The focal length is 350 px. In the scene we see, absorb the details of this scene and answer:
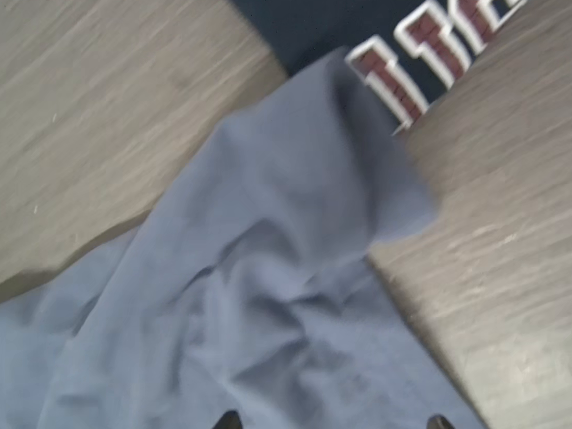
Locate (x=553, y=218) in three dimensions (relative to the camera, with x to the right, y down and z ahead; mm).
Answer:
(114, 2, 133)

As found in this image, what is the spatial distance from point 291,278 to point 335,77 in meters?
0.092

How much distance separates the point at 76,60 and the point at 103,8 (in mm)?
32

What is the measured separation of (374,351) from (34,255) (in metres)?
0.226

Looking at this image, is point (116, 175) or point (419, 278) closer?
point (419, 278)

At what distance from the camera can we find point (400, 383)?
0.545 ft

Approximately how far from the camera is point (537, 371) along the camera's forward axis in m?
0.141

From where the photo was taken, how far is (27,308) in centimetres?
26.2

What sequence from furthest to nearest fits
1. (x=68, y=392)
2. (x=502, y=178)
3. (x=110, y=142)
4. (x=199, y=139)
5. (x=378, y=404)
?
(x=68, y=392) > (x=110, y=142) > (x=199, y=139) > (x=378, y=404) > (x=502, y=178)

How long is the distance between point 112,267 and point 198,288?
2.33 inches

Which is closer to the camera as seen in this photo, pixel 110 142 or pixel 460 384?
pixel 460 384

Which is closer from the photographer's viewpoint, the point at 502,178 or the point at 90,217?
the point at 502,178

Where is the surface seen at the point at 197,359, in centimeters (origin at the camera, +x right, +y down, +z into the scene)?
(-5.0, 8.0, 21.3)

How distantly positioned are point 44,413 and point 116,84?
210mm

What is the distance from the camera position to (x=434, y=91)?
0.130 m

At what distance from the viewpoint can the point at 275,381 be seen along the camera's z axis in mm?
195

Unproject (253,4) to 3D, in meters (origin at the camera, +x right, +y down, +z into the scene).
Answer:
(-0.011, -0.078, 0.147)

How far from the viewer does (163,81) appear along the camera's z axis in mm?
201

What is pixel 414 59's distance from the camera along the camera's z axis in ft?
0.414

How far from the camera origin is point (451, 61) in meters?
0.123

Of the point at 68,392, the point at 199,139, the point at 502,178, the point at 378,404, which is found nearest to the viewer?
the point at 502,178

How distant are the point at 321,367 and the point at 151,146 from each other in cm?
14.6

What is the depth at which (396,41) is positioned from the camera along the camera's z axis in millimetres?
126
